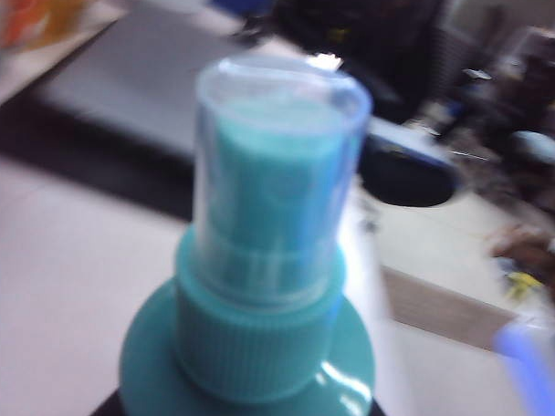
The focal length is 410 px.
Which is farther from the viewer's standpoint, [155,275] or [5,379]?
[155,275]

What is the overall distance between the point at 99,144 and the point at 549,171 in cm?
277.0

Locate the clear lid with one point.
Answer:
[278,161]

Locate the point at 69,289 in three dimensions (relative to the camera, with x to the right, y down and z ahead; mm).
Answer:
(-111, 44, 225)

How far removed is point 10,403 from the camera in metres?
0.17

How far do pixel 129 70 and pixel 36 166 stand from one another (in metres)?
0.15

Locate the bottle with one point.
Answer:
(261, 362)

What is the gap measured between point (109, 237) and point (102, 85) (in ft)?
0.49

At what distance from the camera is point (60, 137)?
1.003ft

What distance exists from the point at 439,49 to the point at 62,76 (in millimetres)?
1030

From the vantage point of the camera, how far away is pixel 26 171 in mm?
269

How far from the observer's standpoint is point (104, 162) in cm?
30.8

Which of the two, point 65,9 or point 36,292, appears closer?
point 36,292

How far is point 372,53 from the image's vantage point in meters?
1.14

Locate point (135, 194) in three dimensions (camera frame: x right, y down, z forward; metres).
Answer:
(-0.102, -0.009, 0.299)

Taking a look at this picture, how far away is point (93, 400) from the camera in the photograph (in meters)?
0.19

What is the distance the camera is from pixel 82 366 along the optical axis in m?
0.20

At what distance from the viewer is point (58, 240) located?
24.4 centimetres

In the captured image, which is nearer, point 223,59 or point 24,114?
point 24,114
